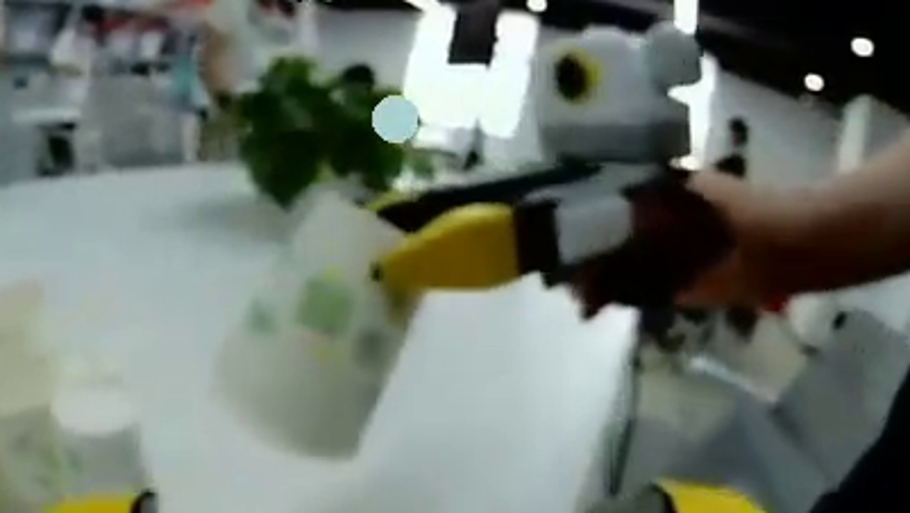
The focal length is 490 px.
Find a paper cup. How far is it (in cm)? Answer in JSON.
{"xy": [307, 359], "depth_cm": 15.9}
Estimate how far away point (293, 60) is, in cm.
81.3
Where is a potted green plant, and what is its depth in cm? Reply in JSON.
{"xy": [302, 125], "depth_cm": 69.8}
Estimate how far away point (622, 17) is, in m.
4.351
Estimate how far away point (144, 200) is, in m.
0.881
